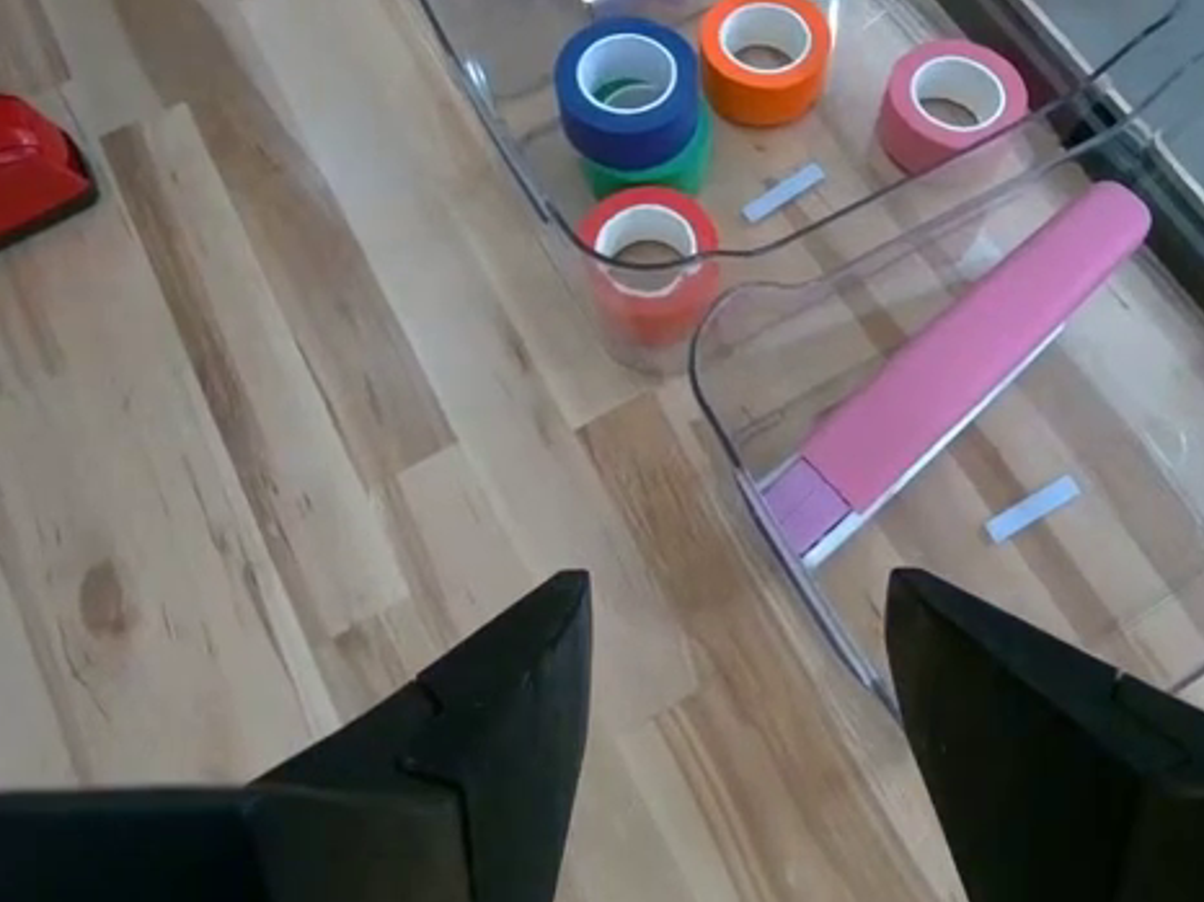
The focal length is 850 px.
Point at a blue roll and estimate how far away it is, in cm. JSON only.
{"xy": [631, 130], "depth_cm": 34.8}
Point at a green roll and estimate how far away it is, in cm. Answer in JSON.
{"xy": [675, 174], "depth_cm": 37.4}
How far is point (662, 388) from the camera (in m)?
0.36
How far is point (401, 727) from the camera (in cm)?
6.7
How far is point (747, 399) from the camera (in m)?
0.36
